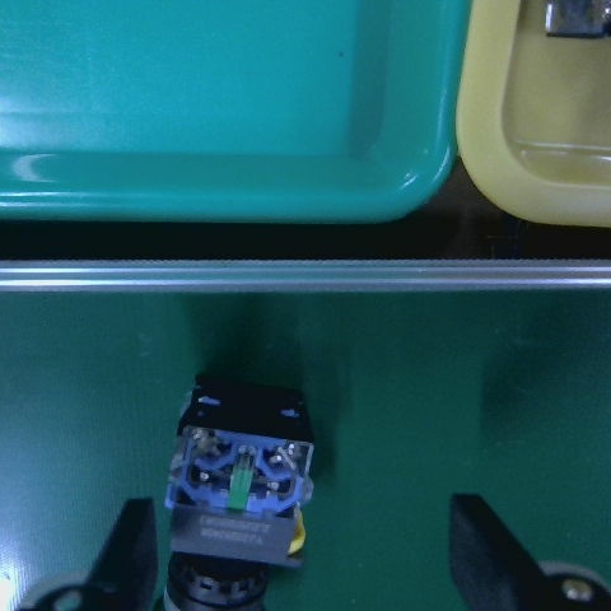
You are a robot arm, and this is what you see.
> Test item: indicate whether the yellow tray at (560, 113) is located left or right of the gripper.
Easy: right.
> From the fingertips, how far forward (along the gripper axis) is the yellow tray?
About 7 cm along the axis.
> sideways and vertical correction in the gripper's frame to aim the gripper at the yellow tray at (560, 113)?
It's 10 cm to the right and 12 cm up in the gripper's frame.
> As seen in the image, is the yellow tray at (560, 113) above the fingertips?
Yes.
